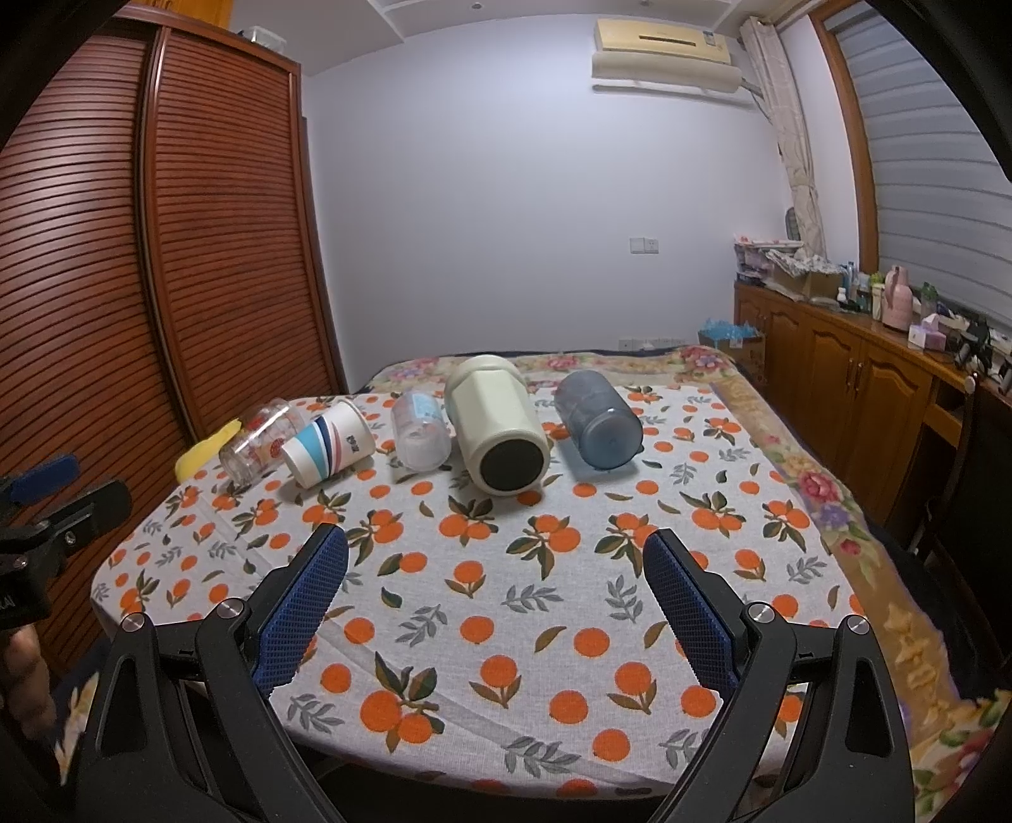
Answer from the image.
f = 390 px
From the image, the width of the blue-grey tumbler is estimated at 59 mm.
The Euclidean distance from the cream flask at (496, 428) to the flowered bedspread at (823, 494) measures 757 mm.
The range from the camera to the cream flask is 305 mm.
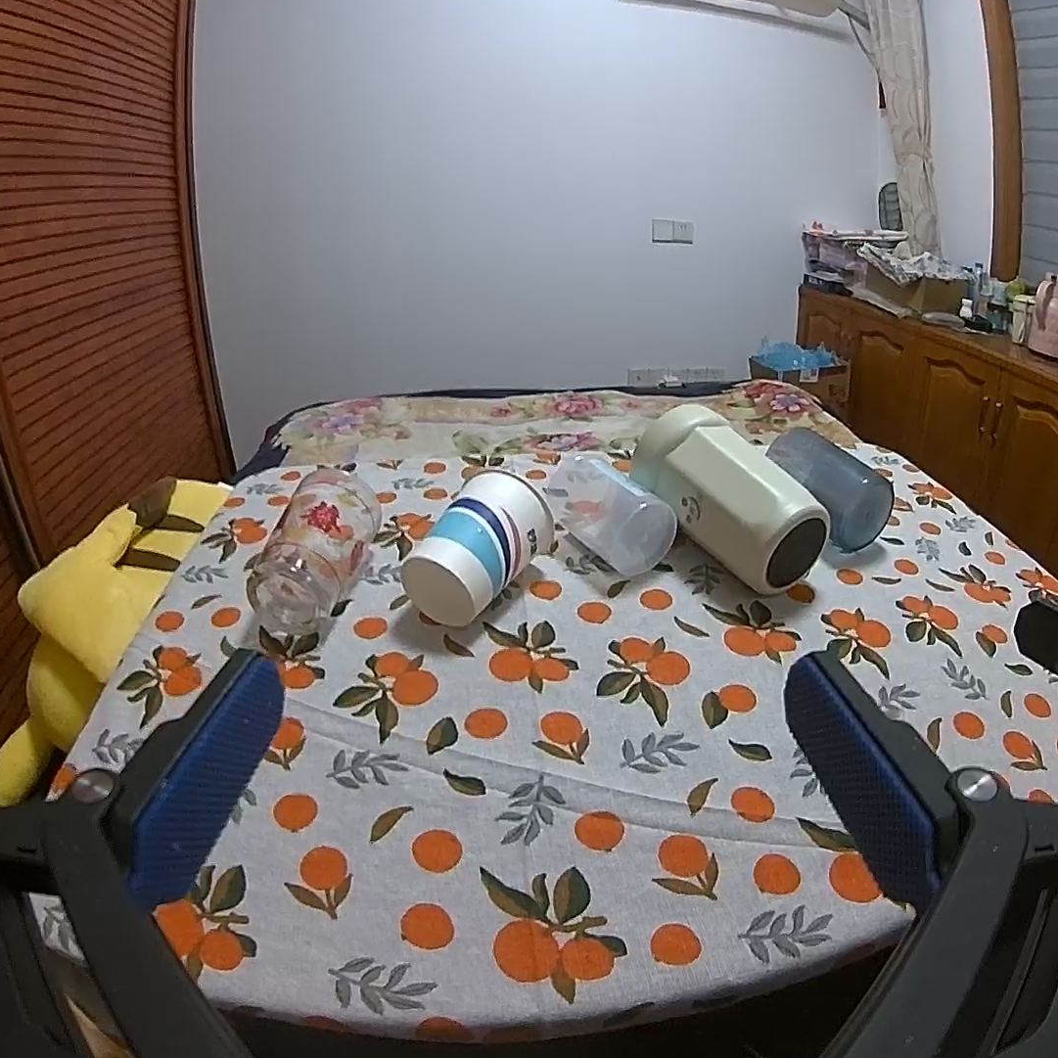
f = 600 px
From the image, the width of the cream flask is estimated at 75 mm.
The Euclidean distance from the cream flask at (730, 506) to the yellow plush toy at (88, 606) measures 557 mm.
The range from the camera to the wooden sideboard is 1333 mm.
